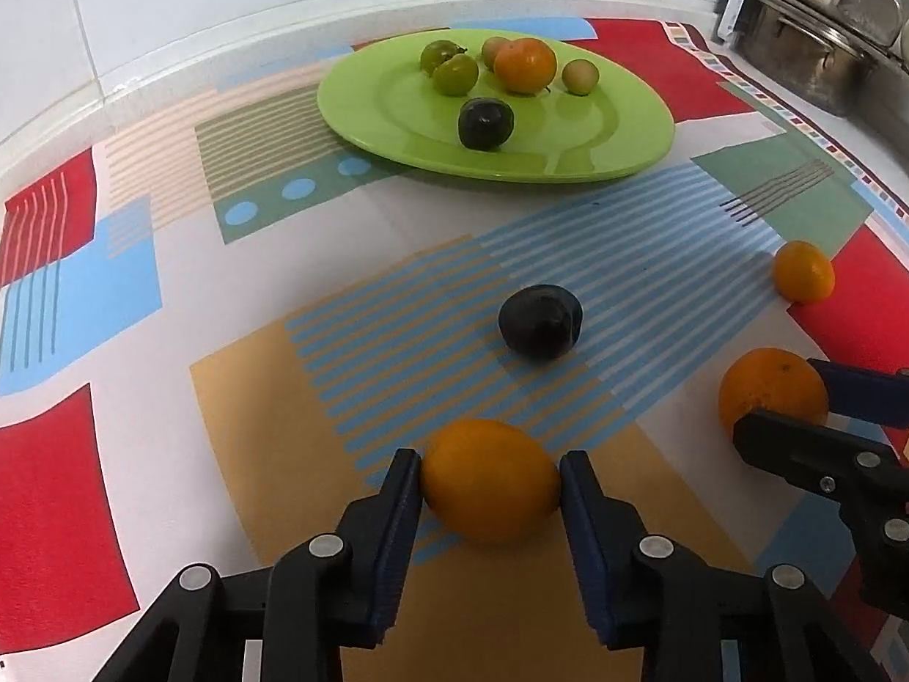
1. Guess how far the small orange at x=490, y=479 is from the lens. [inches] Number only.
4.0
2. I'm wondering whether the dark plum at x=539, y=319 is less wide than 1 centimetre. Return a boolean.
False
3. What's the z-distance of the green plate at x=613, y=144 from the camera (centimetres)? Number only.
22.6
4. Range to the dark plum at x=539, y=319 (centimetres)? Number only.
14.0
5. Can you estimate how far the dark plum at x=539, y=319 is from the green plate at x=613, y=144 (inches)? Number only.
5.7
